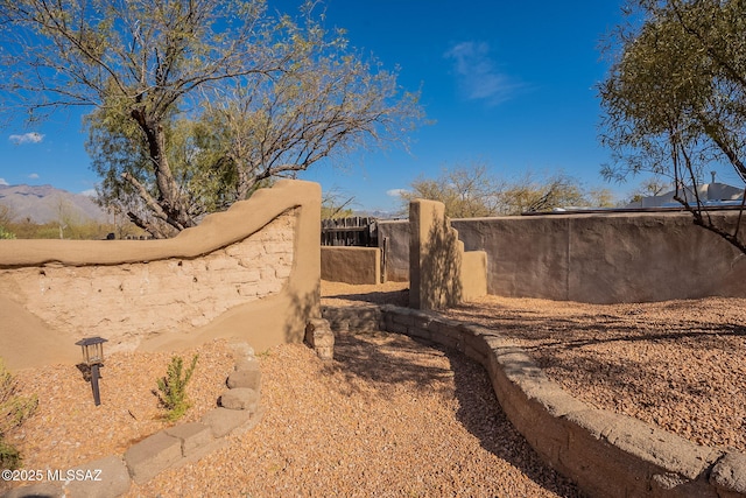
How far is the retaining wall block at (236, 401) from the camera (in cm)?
332.2
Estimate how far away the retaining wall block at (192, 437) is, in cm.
284.6
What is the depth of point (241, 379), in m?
3.645
